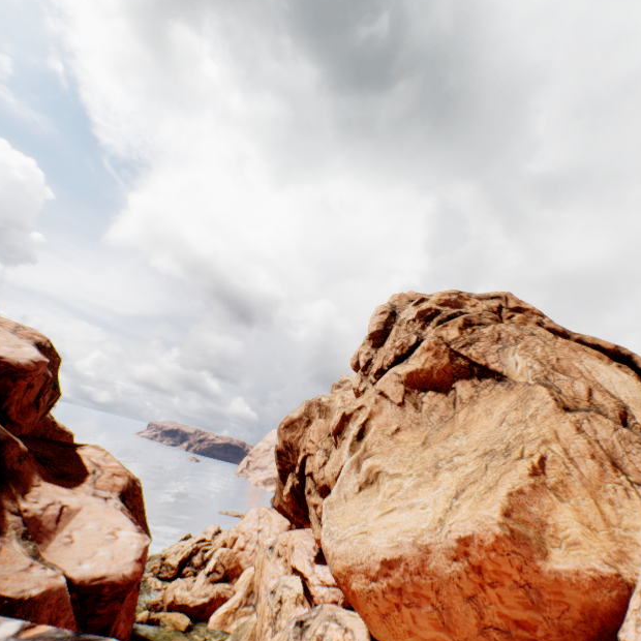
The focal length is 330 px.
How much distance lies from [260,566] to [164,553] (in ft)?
48.6

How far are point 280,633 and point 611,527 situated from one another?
1627cm

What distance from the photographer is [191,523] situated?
72.1 metres

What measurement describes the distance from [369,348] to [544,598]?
1844 centimetres

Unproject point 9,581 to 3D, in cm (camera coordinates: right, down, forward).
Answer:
(-1181, 995, 1270)

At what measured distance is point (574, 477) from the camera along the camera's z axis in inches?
578

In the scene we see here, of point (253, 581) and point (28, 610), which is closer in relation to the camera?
point (28, 610)

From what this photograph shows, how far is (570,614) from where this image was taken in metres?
11.9

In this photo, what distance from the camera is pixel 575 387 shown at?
1969cm

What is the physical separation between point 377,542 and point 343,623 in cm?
499

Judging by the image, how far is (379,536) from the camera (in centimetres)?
1403

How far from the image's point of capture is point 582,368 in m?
21.5

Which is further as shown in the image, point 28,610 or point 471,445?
point 471,445

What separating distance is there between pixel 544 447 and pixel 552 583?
546 centimetres

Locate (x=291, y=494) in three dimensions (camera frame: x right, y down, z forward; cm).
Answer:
(-228, 1368, 2604)

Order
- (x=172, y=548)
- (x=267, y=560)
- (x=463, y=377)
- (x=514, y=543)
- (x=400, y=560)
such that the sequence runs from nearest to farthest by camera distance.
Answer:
(x=514, y=543) → (x=400, y=560) → (x=463, y=377) → (x=267, y=560) → (x=172, y=548)

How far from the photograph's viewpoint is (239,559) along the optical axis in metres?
46.0

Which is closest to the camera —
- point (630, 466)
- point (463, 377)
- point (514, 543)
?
point (514, 543)

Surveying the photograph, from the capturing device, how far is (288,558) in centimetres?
3150

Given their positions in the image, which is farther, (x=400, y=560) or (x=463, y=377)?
(x=463, y=377)

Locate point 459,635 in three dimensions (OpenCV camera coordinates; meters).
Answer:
(5.19, 11.74, 12.43)

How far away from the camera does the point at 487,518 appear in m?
12.8

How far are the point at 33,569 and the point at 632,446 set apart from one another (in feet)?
90.5
